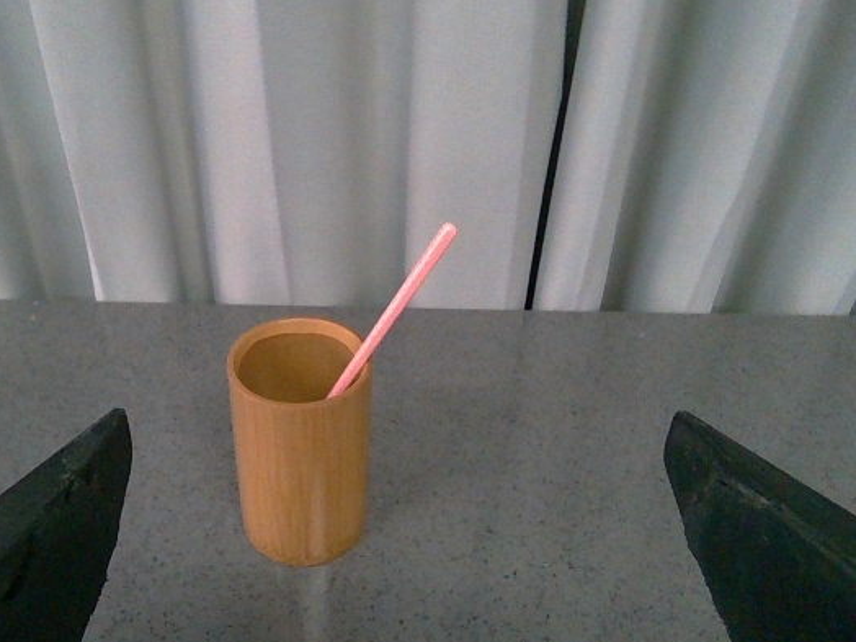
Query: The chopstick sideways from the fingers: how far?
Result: Estimate: 0.022 m right.
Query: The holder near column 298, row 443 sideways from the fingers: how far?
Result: Estimate: 0.027 m left.
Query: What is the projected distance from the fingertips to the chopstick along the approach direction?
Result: 0.208 m ahead.
